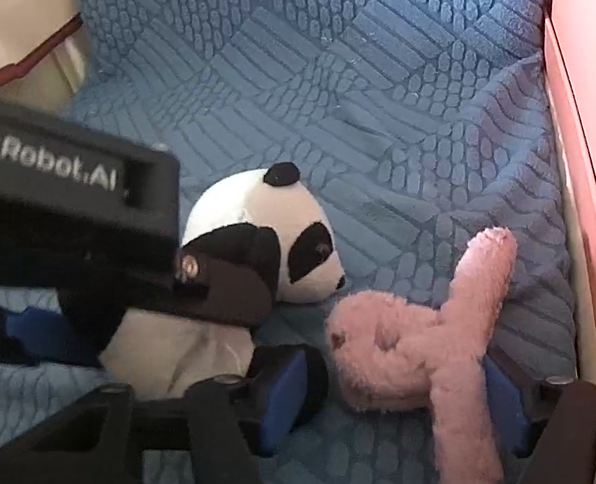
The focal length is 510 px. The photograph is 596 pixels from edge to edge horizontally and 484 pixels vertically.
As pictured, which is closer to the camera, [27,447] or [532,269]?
[27,447]

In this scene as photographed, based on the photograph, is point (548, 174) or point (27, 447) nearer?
point (27, 447)

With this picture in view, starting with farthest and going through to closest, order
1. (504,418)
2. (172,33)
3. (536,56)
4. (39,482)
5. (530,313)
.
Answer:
(172,33), (536,56), (530,313), (504,418), (39,482)

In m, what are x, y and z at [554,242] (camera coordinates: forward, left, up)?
(0.194, -0.105, 0.000)

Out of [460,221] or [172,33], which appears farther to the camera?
[172,33]

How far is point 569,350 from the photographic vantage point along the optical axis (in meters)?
0.168

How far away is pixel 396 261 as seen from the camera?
220 millimetres

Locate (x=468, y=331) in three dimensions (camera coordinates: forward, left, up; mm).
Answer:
(140, -48, -26)

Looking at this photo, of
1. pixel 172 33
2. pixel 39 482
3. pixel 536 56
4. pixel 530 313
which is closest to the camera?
pixel 39 482

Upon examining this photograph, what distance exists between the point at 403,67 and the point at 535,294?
0.595 feet

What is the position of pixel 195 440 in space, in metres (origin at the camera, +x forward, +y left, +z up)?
(0.076, 0.017, -0.031)

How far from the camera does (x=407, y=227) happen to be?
22.5 centimetres

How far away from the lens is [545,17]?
0.841 feet

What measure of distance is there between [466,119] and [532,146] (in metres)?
0.040

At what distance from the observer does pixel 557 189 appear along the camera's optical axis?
210mm

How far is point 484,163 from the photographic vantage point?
0.769ft

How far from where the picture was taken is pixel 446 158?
245mm

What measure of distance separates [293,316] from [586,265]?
119 millimetres

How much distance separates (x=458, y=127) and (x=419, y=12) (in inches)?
3.88

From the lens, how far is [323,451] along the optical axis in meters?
0.172

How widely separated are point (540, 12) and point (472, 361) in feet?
0.744

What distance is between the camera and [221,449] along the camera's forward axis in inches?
2.86

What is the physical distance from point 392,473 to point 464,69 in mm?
241
